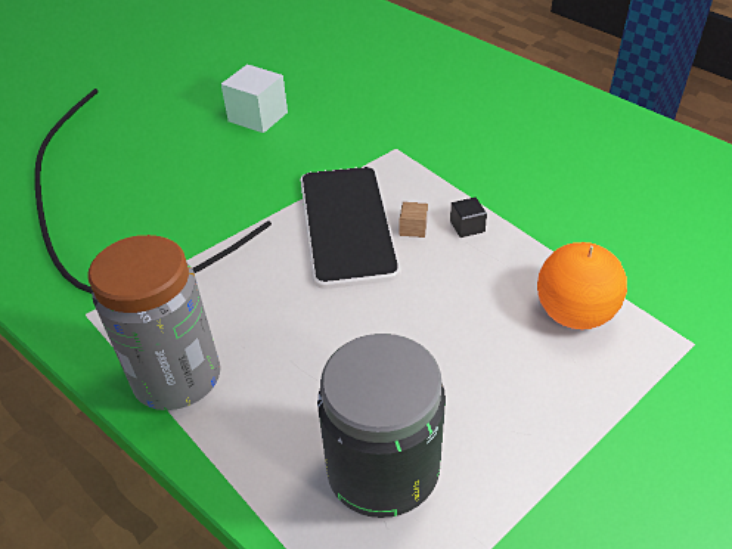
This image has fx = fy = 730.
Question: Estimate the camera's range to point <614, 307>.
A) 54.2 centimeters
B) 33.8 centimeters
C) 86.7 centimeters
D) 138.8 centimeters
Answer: A

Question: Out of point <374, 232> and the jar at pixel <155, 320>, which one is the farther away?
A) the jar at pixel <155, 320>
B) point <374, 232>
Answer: B

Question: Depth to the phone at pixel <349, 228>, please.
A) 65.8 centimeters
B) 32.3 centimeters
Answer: A

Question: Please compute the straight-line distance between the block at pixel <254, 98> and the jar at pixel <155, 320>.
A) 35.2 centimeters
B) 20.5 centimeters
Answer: A

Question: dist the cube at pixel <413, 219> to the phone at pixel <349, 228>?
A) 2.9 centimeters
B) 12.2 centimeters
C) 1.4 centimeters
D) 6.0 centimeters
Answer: D

